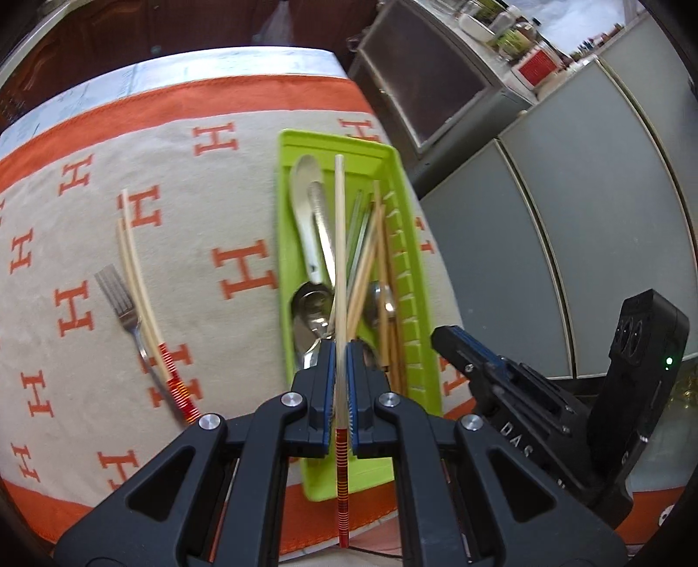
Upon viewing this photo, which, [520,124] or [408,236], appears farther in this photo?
[520,124]

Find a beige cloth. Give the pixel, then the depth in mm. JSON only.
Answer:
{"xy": [196, 209], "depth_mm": 210}

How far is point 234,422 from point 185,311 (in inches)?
5.82

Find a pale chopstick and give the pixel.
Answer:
(340, 244)

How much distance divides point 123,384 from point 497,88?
29.49 inches

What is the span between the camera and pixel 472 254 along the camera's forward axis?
613 millimetres

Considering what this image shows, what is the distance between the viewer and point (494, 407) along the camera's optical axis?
0.316 ft

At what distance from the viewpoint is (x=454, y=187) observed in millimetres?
625

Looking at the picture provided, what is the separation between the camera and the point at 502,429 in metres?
0.086

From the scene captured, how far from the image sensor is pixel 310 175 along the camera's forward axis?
24.1cm

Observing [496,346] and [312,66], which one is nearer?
[312,66]

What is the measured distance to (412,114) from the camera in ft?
2.139

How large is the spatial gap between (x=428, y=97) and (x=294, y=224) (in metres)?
0.623

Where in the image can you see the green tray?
[283,244]

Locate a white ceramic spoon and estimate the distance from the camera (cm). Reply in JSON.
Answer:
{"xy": [305, 183], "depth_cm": 23.8}

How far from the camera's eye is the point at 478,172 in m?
0.541

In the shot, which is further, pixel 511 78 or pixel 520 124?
pixel 511 78

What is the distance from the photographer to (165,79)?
23.2 centimetres

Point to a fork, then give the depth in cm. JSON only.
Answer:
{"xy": [115, 292], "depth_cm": 16.5}

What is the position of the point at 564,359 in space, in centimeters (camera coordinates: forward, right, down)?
(39.5, 46.6, 18.0)

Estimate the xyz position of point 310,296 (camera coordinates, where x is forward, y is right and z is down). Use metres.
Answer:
(0.211, -0.025, 0.018)

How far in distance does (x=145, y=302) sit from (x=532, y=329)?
0.657 m
